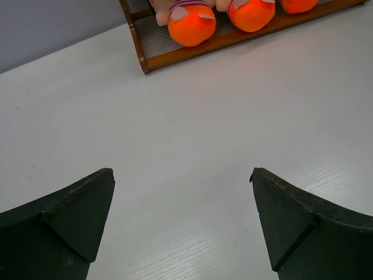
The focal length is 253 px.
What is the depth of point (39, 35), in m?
0.557
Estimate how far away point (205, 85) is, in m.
0.476
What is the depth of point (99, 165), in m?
0.424
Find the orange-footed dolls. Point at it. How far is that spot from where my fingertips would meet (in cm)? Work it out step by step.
Where the fingertips would meet: pixel (182, 171), depth ≈ 14.9 cm
Orange-footed dolls: pixel (192, 24), depth ≈ 44.4 cm
Forward = object depth − fingertip depth = 44.4 − 14.9 = 29.5 cm
Right of the fingertips ≈ 0.5 cm
Down from the fingertips ≈ -22.8 cm
Distance = √(forward² + right² + down²) = √(29.5² + 0.5² + (-22.8)²) = 37.3 cm
